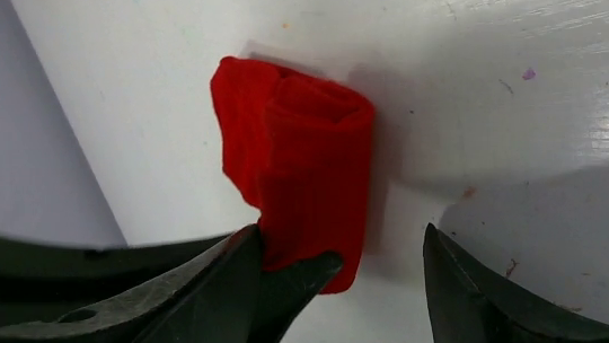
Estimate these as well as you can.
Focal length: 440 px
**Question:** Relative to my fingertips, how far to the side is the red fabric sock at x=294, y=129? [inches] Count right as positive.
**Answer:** -0.6

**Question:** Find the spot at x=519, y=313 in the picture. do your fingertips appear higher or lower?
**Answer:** higher

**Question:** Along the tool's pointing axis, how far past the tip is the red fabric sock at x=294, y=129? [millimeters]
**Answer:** 19

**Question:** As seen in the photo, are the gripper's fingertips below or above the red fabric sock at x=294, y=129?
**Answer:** below

